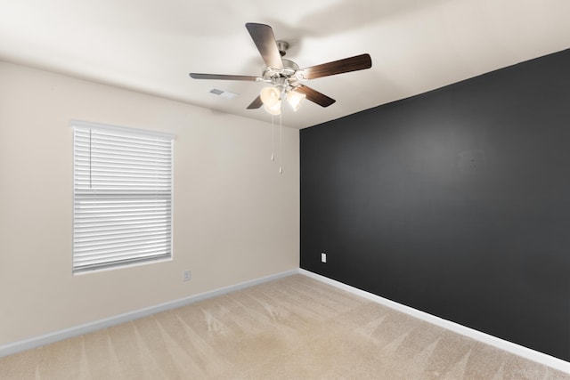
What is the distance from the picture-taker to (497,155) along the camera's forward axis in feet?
7.59

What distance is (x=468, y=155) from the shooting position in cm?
248

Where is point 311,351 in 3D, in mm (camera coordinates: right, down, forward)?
(224, 1377, 2225)

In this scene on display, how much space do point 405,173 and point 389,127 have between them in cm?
59

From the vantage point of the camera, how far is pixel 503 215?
7.48ft

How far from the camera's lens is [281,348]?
2260 mm

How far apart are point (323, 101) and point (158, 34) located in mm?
1291

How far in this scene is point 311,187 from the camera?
4137mm

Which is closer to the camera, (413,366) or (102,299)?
(413,366)

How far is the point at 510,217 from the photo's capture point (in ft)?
7.36

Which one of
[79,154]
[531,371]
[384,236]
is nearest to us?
[531,371]

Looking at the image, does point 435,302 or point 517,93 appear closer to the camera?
point 517,93

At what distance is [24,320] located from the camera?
87.3 inches

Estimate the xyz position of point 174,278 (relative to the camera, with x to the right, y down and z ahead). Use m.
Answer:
(-1.29, 1.04, 3.03)

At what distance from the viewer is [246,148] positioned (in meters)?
3.67

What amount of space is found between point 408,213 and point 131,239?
305 centimetres

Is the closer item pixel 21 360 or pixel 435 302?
pixel 21 360

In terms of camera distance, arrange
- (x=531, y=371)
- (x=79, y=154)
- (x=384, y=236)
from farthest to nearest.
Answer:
(x=384, y=236), (x=79, y=154), (x=531, y=371)

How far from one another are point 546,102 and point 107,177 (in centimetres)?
395

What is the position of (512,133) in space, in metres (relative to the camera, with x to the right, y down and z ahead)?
(1.95, -0.49, 2.23)

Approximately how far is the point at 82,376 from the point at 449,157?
363cm

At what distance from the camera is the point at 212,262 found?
3338 mm

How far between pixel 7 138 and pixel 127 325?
6.51ft
